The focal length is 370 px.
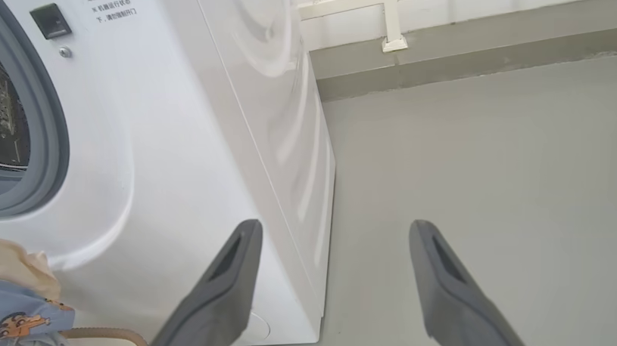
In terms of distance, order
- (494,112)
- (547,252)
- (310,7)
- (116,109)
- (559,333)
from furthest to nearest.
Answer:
(310,7), (494,112), (547,252), (559,333), (116,109)

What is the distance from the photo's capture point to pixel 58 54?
275 millimetres

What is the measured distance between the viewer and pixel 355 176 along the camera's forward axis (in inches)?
29.92

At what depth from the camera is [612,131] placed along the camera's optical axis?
668 mm

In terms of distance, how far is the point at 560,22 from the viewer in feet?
3.079

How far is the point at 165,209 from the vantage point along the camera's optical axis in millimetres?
344

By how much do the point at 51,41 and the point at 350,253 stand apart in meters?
0.475

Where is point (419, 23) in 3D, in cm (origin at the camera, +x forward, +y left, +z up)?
(109.6, -32.6, 44.2)

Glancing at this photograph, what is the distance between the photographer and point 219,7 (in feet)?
0.996

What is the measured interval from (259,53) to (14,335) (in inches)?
12.66

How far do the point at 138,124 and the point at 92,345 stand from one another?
1.090ft

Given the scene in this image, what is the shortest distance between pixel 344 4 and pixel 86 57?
84.9 centimetres

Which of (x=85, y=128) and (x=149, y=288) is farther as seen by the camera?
(x=149, y=288)

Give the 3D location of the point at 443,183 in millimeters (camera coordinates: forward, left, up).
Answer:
(678, -245, -19)

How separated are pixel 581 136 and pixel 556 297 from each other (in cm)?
37.1

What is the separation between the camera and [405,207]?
2.158ft

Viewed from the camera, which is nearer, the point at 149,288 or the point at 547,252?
the point at 149,288

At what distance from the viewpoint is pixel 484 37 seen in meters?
0.979

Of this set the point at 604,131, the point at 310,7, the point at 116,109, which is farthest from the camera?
the point at 310,7

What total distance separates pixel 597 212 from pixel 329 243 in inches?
16.19

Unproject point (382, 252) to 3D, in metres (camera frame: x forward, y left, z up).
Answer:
(0.594, -0.117, -0.125)

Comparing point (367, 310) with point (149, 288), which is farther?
point (367, 310)

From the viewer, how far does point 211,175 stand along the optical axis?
1.016ft
